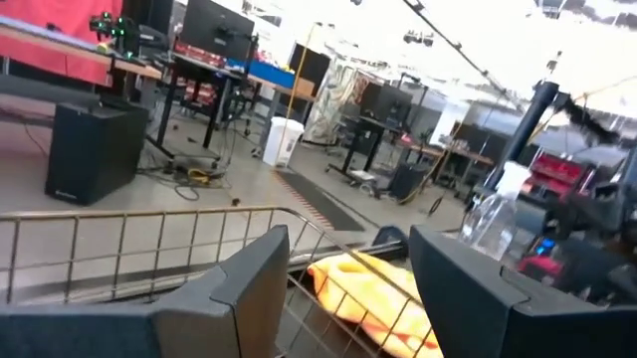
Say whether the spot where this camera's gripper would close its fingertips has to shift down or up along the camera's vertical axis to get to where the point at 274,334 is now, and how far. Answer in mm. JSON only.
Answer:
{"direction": "down", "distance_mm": 22}

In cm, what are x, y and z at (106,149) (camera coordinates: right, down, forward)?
(-127.9, -19.3, 190.7)

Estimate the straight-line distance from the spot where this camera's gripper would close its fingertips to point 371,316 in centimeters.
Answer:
31.0

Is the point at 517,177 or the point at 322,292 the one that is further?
the point at 517,177

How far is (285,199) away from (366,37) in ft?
12.04

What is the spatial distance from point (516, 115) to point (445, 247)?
5873 millimetres

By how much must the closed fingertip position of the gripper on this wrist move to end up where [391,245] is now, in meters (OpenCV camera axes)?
(0.139, 0.115, 0.575)

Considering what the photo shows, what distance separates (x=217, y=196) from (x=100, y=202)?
0.87m

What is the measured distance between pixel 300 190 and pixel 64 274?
2.38 m

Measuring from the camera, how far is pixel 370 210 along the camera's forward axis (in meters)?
3.77

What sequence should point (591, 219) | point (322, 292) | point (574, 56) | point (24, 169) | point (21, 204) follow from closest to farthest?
1. point (322, 292)
2. point (591, 219)
3. point (21, 204)
4. point (24, 169)
5. point (574, 56)

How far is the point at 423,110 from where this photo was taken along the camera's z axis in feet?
17.76

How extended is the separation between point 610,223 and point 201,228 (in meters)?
2.10

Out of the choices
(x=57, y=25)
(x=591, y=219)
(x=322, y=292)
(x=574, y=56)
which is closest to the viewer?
(x=322, y=292)

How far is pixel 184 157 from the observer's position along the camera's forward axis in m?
3.08

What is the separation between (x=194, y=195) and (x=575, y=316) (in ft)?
9.05

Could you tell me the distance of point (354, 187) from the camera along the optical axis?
14.654ft

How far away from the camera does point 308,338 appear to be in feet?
1.15

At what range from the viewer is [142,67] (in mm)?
2231

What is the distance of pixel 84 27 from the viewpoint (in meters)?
2.67

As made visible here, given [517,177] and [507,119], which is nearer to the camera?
[517,177]

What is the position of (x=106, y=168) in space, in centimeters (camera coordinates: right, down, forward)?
(-133.2, -8.3, 197.8)

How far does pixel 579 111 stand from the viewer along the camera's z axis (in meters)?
1.07

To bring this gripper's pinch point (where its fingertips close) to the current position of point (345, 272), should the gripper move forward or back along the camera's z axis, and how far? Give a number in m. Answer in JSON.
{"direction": "forward", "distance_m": 0.322}

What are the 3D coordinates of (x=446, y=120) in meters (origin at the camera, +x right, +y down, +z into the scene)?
(2.065, -1.011, 5.309)

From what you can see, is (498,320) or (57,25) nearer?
(498,320)

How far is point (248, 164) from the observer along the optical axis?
382.1 cm
